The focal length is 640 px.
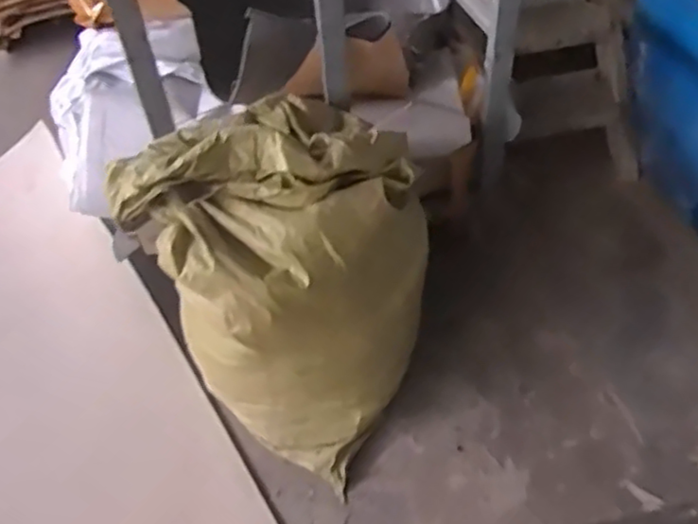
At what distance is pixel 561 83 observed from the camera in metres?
2.345

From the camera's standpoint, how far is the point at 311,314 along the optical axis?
4.340 ft

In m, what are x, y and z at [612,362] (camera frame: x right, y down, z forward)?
(0.746, 0.285, 1.824)

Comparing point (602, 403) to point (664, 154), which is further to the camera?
point (664, 154)

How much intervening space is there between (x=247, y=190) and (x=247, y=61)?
1.388 ft

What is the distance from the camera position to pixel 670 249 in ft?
6.965

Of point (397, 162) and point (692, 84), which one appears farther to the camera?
point (692, 84)

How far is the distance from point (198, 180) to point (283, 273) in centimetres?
26.8

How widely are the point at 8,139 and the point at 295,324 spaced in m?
1.586

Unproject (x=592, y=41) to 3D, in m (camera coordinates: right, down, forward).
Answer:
(0.864, -0.783, 2.286)

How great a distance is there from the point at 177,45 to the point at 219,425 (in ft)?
3.563

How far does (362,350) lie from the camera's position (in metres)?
1.437

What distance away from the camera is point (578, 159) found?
234.5 centimetres

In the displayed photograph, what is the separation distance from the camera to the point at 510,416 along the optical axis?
5.505 feet

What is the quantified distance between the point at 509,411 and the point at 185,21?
1.414m

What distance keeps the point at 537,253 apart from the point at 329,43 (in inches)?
38.34

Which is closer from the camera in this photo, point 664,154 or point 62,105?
point 62,105

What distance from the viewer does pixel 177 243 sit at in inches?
51.72

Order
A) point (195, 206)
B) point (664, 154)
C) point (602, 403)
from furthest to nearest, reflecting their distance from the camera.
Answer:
1. point (664, 154)
2. point (602, 403)
3. point (195, 206)

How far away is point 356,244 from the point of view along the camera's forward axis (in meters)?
1.310

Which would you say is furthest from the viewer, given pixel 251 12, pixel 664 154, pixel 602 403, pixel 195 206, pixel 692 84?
pixel 664 154

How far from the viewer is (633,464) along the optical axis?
5.309 feet

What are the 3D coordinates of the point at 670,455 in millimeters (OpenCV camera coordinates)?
(807, 486, 1619)
